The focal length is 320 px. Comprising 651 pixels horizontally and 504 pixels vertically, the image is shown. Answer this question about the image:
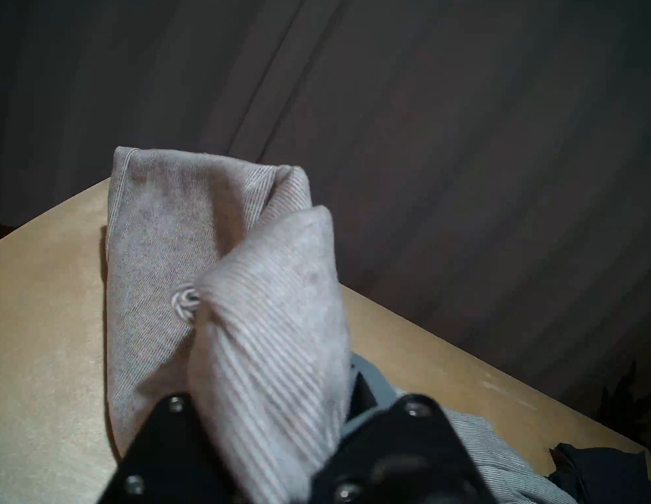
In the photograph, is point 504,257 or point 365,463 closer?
point 365,463

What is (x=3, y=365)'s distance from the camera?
12.8cm

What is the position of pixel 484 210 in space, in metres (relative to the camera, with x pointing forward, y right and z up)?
(0.856, 0.433, 0.112)

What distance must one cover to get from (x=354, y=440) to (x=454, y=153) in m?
0.84

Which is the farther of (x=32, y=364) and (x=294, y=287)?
(x=32, y=364)

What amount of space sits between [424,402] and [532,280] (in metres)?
1.06

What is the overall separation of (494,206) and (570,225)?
244 millimetres

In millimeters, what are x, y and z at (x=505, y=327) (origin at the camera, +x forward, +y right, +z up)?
(1044, 604, -251)

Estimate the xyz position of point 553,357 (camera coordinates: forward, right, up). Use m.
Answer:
(1.109, 0.847, -0.389)

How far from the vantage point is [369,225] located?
2.928ft

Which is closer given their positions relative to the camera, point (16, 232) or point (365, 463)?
point (365, 463)

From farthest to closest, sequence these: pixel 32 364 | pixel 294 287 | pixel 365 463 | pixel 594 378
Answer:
pixel 594 378 → pixel 32 364 → pixel 294 287 → pixel 365 463

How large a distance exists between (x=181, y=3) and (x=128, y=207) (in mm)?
725

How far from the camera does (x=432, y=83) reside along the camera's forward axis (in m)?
0.71

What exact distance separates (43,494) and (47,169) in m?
1.07

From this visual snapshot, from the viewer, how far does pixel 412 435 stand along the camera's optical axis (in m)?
0.07

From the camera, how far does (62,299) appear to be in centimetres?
17.6

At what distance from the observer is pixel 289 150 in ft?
2.61

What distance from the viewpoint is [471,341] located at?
108.0 centimetres

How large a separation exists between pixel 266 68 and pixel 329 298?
75.6 cm

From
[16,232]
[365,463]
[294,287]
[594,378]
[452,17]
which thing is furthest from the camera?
[594,378]

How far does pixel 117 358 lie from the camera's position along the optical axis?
14.5 cm

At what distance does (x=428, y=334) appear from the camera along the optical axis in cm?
40.0
